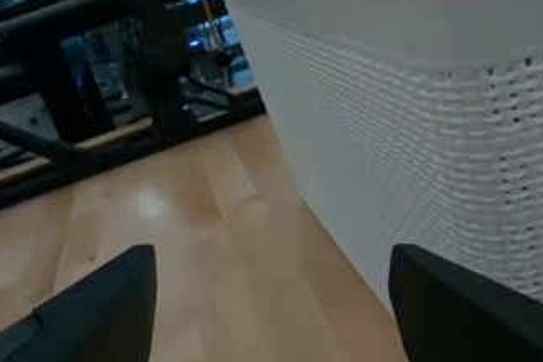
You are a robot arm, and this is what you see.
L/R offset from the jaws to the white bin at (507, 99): Right: 0.079 metres
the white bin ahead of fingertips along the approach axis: 0.070 metres
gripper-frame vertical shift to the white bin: Up: 0.019 metres
